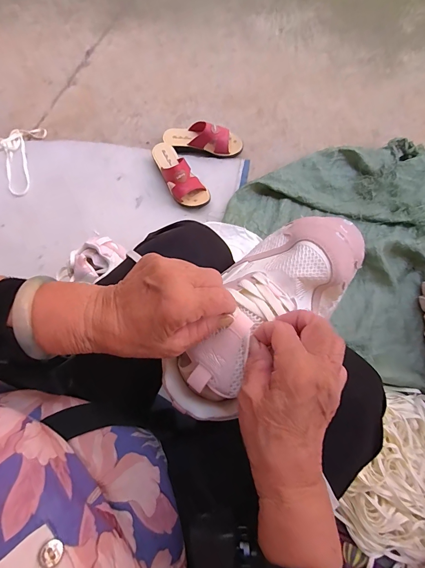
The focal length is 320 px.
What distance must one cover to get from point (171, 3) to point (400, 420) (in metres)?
1.427

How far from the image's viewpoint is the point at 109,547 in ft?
0.682

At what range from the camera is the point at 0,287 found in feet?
0.831

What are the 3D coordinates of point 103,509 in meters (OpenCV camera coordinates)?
(-0.080, 0.166, 0.239)

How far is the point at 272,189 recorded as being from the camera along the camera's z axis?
0.884 meters

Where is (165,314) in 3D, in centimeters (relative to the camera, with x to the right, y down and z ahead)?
(-3.2, 2.1, 22.4)

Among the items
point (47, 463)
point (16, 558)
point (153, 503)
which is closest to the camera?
point (16, 558)

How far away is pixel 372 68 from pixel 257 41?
387mm

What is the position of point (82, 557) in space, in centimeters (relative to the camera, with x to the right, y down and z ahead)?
(-7.6, 16.0, 19.0)

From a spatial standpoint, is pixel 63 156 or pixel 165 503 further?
pixel 63 156

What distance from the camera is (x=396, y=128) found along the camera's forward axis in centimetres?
96.3

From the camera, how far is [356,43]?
109.8cm

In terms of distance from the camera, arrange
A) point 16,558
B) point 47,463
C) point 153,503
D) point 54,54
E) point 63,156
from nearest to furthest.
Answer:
1. point 16,558
2. point 47,463
3. point 153,503
4. point 63,156
5. point 54,54

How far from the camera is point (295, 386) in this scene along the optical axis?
21.6 centimetres

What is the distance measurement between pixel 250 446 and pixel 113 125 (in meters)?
1.072

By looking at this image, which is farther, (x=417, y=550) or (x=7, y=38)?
(x=7, y=38)

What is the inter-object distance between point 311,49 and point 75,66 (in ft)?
2.617

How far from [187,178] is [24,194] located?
48.6 centimetres

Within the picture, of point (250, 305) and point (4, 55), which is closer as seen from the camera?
point (250, 305)

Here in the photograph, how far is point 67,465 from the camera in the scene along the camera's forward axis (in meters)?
0.234

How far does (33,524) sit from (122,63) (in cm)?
126.7

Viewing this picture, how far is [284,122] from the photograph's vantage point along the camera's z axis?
98.8 centimetres

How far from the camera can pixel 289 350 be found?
0.758ft
